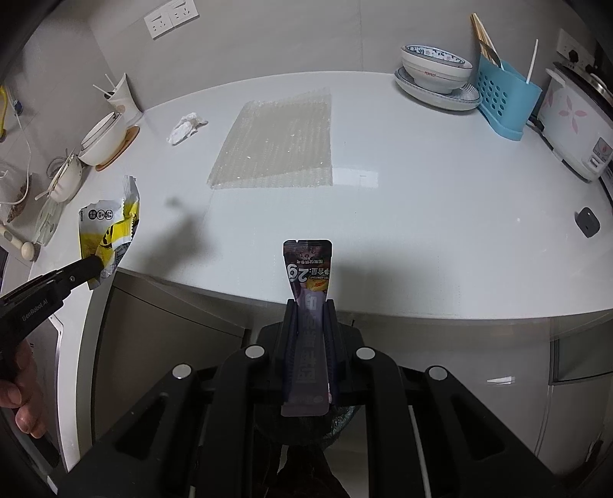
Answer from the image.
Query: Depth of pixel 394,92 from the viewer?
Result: 38.2 cm
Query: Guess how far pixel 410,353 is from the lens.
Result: 86.3 cm
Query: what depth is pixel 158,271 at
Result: 25.9 cm
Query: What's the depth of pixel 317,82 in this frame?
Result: 42.8 cm
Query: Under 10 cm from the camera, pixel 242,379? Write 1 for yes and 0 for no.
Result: 1
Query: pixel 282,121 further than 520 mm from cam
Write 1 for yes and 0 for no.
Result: 0
